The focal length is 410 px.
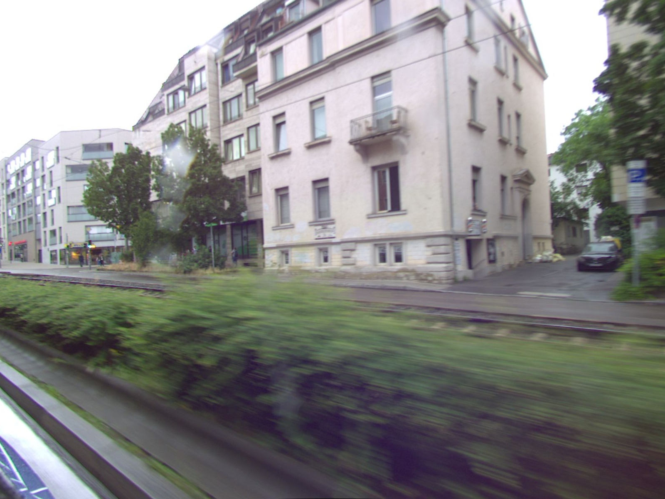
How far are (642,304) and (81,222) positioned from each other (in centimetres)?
6565

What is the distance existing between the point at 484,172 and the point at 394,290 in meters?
8.66

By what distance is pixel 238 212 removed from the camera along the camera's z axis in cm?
2892

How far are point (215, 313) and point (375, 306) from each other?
454cm

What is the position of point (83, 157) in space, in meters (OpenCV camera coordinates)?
(-35.85, -12.93, 59.90)

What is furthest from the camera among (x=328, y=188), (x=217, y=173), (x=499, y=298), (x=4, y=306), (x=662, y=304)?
(x=217, y=173)

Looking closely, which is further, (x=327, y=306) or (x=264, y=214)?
(x=264, y=214)

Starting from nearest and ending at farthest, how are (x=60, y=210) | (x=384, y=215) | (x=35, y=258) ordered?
1. (x=384, y=215)
2. (x=60, y=210)
3. (x=35, y=258)

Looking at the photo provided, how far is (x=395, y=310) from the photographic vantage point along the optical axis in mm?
10735

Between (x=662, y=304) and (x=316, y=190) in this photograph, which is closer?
(x=662, y=304)

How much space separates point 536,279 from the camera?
1885 cm

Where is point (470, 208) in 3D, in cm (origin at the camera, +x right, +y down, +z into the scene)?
(668, -194, 1999)

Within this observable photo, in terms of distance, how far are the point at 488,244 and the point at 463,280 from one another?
3.56 meters

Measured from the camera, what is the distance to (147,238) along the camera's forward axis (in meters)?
31.7

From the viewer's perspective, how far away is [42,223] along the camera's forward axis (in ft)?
218

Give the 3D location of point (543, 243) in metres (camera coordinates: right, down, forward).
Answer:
(14.94, -0.46, 29.37)

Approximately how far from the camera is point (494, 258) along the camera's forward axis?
21838mm

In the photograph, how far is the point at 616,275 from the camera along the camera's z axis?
62.8 ft

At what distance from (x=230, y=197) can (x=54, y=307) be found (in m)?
23.1

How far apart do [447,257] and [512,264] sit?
8029 mm

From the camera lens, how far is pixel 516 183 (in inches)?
986

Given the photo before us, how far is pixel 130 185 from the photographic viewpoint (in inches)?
1384

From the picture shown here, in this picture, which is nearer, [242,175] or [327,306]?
[327,306]
